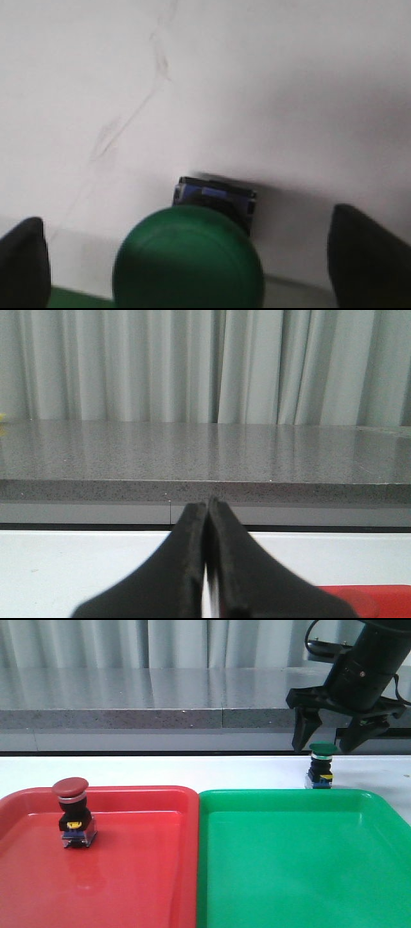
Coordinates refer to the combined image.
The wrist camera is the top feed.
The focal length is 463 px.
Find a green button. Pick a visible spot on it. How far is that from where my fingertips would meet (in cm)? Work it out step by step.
Where the fingertips would meet: pixel (195, 247), depth ≈ 11.7 cm
Green button: pixel (188, 277), depth ≈ 11.6 cm
Forward = object depth - fingertip depth = 11.6 - 11.7 = -0.1 cm
Right of the fingertips ≈ -0.2 cm
Down from the fingertips ≈ 0.7 cm
Straight-line distance = sqrt(forward^2 + right^2 + down^2) = sqrt((-0.1)^2 + (-0.2)^2 + 0.7^2) = 0.7 cm
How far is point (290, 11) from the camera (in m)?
0.190
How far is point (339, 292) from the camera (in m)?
0.110
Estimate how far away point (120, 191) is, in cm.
19.7
